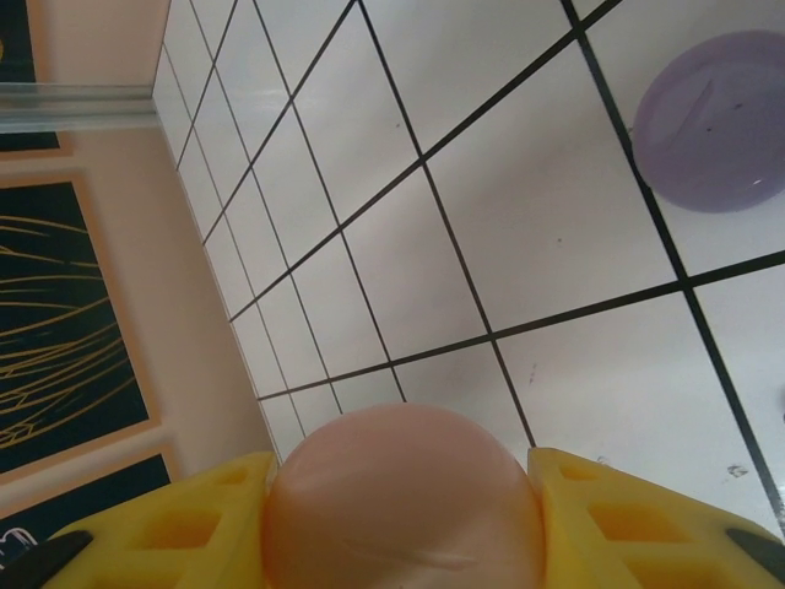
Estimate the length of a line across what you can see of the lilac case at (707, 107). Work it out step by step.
Physical size ≈ 4.8 cm
Edge pixels: (707, 41), (707, 212)
Size in the image = 212 - 41 = 171 px
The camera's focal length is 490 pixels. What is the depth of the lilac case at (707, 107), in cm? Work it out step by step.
Distance = focal length × physical size / size in the image = 490 × 4.8 / 171 = 13.8 cm
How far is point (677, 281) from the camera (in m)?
0.172
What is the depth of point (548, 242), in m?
0.210
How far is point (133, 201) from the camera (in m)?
0.624
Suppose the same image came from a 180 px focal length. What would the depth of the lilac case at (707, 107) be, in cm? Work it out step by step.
Distance = focal length × physical size / size in the image = 180 × 4.8 / 171 = 5.1 cm
